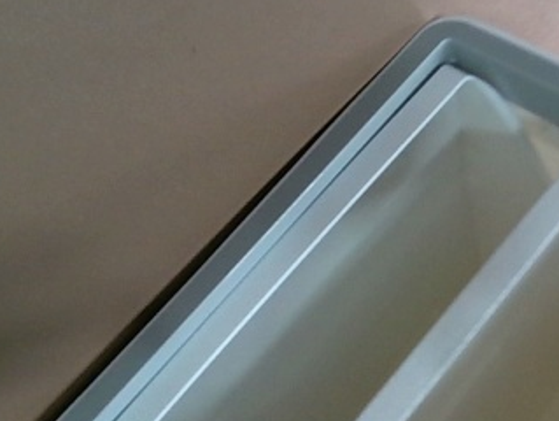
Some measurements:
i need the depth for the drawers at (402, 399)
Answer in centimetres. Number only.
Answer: 20
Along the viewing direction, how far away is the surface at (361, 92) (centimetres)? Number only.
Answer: 26
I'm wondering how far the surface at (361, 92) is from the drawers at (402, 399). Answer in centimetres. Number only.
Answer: 12
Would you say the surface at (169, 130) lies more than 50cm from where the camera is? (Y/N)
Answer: N
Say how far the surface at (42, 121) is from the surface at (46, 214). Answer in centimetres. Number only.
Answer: 3
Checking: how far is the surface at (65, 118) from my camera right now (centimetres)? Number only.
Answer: 19
